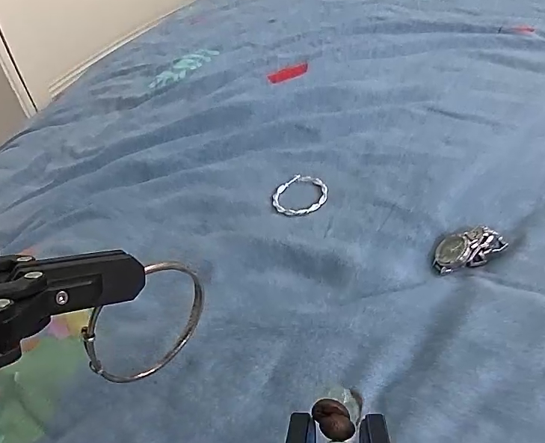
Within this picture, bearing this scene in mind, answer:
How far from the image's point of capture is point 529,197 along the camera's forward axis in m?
0.276

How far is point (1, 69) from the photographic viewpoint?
964mm

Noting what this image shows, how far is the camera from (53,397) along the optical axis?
0.857 feet

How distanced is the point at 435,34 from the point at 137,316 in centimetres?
45.7

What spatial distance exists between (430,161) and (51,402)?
1.021ft

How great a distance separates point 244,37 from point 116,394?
52.7 centimetres

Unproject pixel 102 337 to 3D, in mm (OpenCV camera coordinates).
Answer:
(-115, 72, 285)

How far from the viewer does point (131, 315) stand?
0.291 meters

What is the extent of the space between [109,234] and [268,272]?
0.494 feet

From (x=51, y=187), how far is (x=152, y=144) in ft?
0.424

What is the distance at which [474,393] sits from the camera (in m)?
0.191

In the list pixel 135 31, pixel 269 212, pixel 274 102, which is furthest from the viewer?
pixel 135 31

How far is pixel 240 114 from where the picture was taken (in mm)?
434

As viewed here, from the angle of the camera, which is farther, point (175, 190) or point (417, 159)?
point (175, 190)

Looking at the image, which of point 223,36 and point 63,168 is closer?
point 63,168

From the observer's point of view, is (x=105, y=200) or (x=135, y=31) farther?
(x=135, y=31)

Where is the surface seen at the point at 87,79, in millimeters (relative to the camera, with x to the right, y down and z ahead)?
(-330, -260, 745)

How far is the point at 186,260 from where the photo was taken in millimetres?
313

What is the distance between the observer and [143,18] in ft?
4.180

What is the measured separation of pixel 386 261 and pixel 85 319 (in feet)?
0.681

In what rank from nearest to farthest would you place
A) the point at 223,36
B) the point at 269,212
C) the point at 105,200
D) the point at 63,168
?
the point at 269,212
the point at 105,200
the point at 63,168
the point at 223,36

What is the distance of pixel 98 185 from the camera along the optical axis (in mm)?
418

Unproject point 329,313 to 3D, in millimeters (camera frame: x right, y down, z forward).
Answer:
(31, 51, 251)
